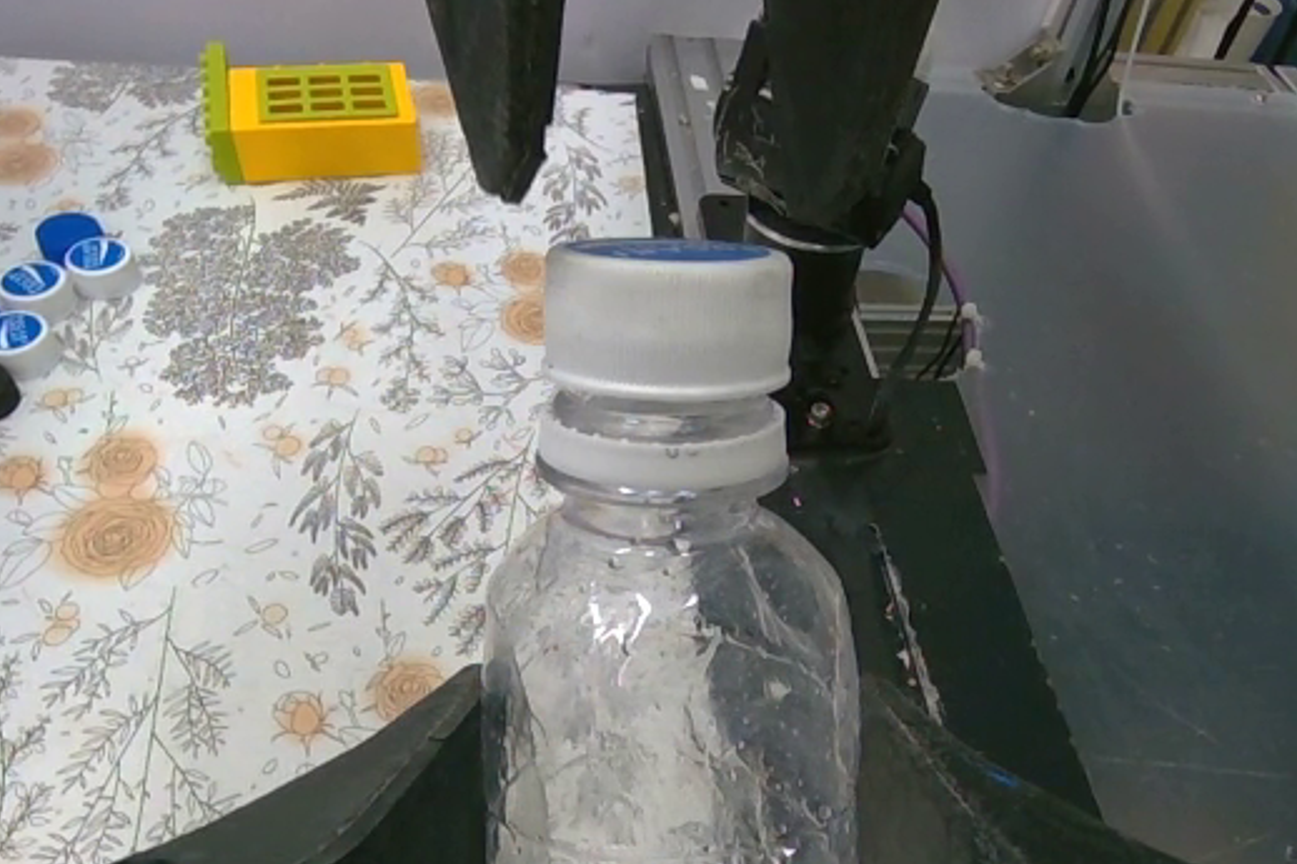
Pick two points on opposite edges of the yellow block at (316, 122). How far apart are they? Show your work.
Real size ~ 9.6 cm
Edges: (232, 125), (417, 119)
Size in pixels = sqrt((417 - 232)**2 + (125 - 119)**2) = 185 px
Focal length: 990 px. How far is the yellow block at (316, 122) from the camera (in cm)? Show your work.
Distance from the camera = focal length * real size / size in pixels = 990 * 9.6 / 185 = 51.4 cm
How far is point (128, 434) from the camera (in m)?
0.423
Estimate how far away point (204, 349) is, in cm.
45.9
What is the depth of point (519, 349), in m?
0.485
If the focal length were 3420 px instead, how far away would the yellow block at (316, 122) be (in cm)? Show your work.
Distance from the camera = focal length * real size / size in pixels = 3420 * 9.6 / 185 = 177.5 cm
